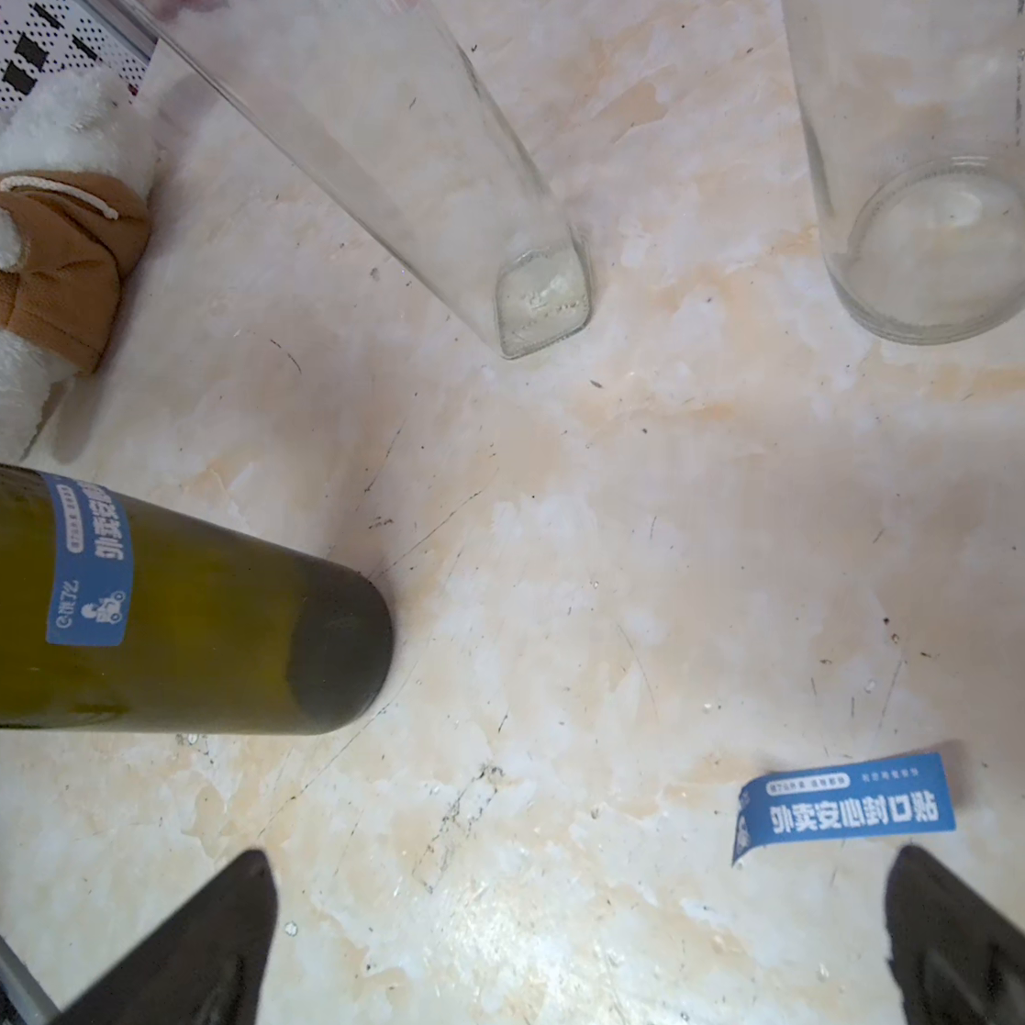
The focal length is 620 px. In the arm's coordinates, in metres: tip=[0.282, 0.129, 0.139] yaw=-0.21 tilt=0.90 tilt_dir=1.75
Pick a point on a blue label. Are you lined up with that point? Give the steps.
Blue label: at (88, 561)
Going straight down, the gripper lands at: (739, 834)
Offset right in the image ≈ -0.164 m
Offset up in the image ≈ 0.073 m
Image right, in the arm's axes = (cos(yaw), sin(yaw)) = (cos(-0.21), sin(-0.21)) = (0.978, -0.208)
Image up, in the arm's axes = (-sin(yaw), cos(yaw)) = (0.208, 0.978)
Move = offset right * image right + offset up * image up = -0.164 * (0.978, -0.208) + 0.073 * (0.208, 0.978) = (-0.145, 0.106) m
New position = tip + move = (0.282, 0.129) + (-0.145, 0.106) = (0.137, 0.235) m
Distance to move = sqrt((-0.145)^2 + 0.106^2) = 0.180 m
Lined up (within 0.02 m)? 0.180 >= 0.02, so no
